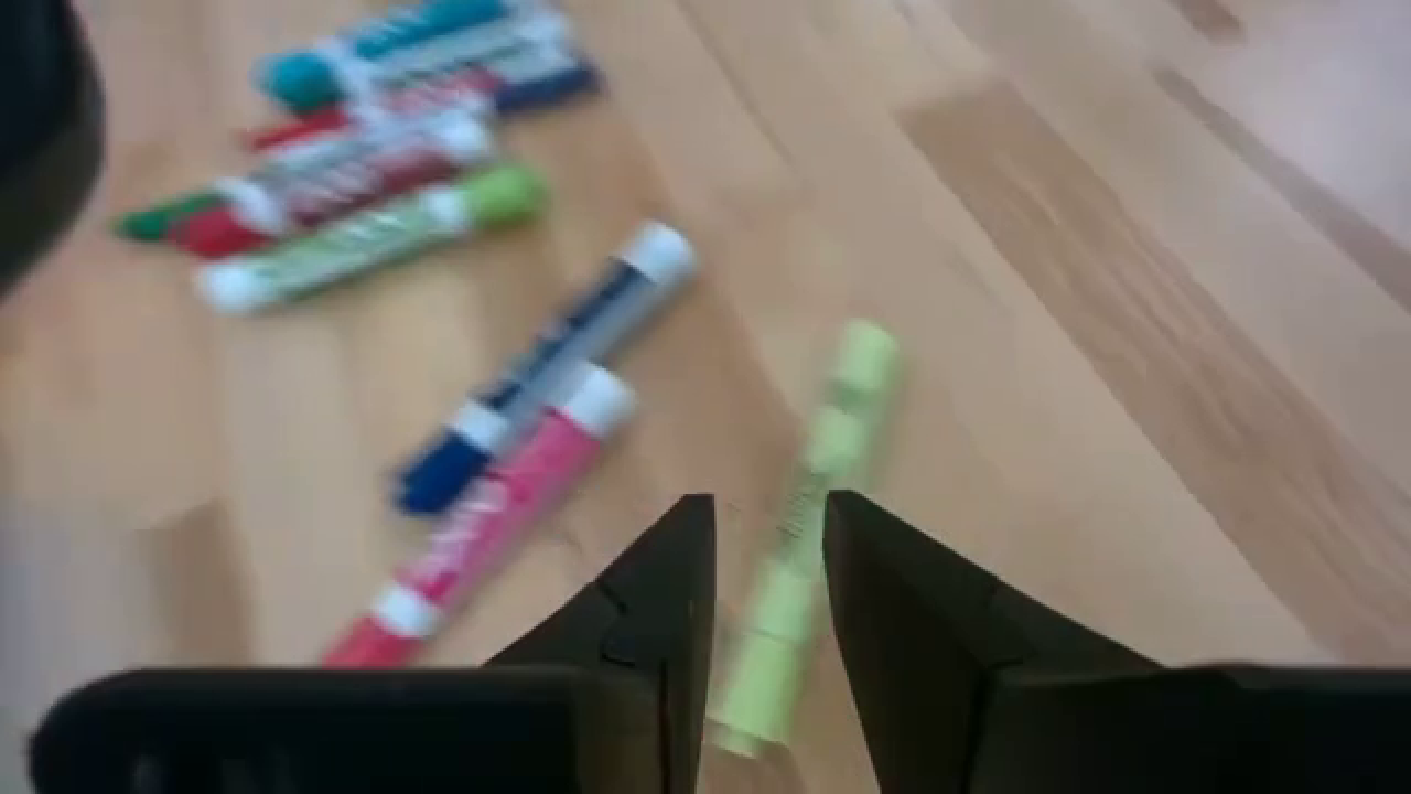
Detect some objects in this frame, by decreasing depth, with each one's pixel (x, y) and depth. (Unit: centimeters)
blue marker: [305, 80], 29.4 cm
red marker: [466, 87], 28.5 cm
blue marker: [512, 98], 28.3 cm
dark green marker: [155, 223], 27.5 cm
red marker: [259, 212], 26.4 cm
teal marker: [505, 195], 25.5 cm
blue marker: [658, 261], 23.1 cm
pink marker: [481, 528], 20.0 cm
light green marker: [761, 689], 17.4 cm

